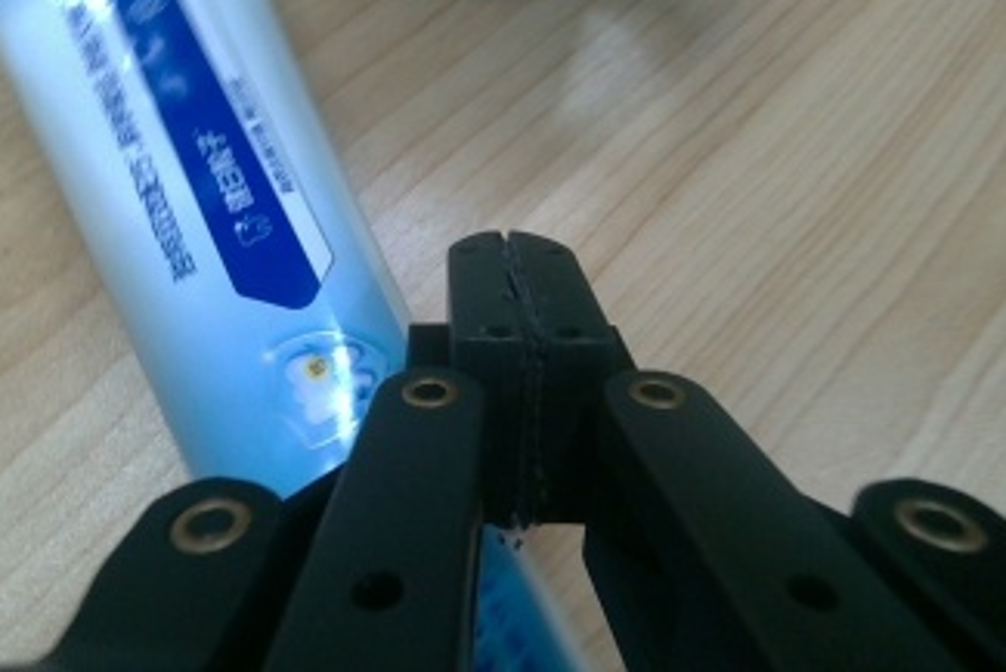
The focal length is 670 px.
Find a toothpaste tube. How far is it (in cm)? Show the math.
Position in the image: (125, 13)
Edges: (81, 226), (315, 114)
Size in pixels = sqrt((315 - 81)**2 + (226 - 114)**2) = 259 px
Real size ~ 4.1 cm
Distance from the camera = focal length * real size / size in pixels = 670 * 4.1 / 259 = 10.6 cm
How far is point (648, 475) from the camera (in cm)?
6.4
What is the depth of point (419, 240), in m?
0.132
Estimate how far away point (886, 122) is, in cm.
15.5
